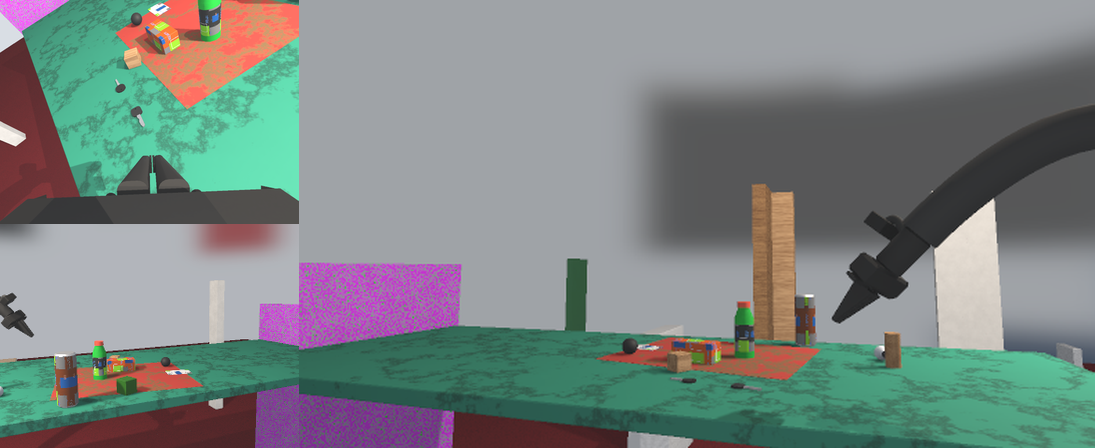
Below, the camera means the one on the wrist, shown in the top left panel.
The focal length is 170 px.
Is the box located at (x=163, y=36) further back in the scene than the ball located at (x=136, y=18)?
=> No.
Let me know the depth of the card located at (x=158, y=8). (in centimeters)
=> 58.1
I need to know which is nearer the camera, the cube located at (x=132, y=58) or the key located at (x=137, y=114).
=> key
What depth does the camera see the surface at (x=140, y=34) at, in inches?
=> 20.6
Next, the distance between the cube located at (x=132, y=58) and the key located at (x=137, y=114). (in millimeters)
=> 159
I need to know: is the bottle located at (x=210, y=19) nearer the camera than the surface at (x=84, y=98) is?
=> Yes.
